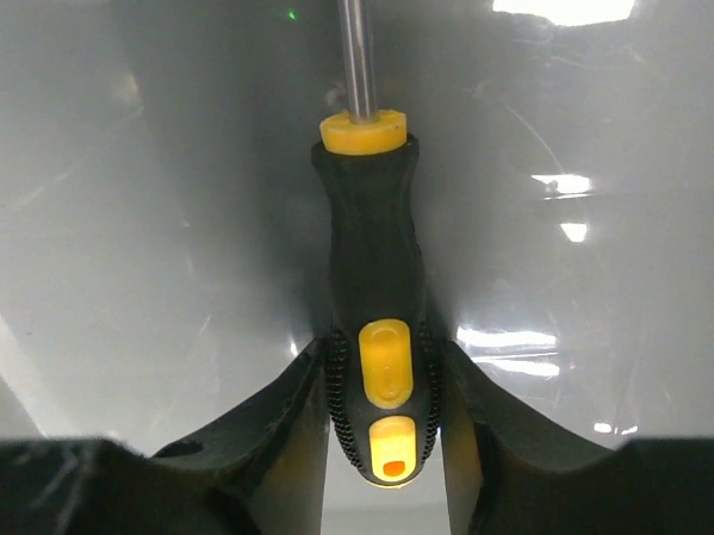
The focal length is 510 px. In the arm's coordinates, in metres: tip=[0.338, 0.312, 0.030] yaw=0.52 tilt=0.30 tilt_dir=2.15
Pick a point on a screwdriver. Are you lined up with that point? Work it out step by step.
Screwdriver: pixel (382, 358)
Where the gripper would land: (387, 348)
Gap right in the image ≈ -0.001 m
Gap up in the image ≈ 0.021 m
Image right, in the arm's axes = (cos(yaw), sin(yaw)) = (cos(0.52), sin(0.52)) = (0.868, 0.497)
Image up, in the arm's axes = (-sin(yaw), cos(yaw)) = (-0.497, 0.868)
Move = gap right × image right + gap up × image up = -0.001 × (0.868, 0.497) + 0.021 × (-0.497, 0.868) = (-0.011, 0.018) m
New position = tip + move = (0.338, 0.312) + (-0.011, 0.018) = (0.327, 0.330) m
Length of the move = √((-0.011)² + 0.018²) = 0.021 m
Lined up (within 0.02 m)? 0.021 ≥ 0.02, so no
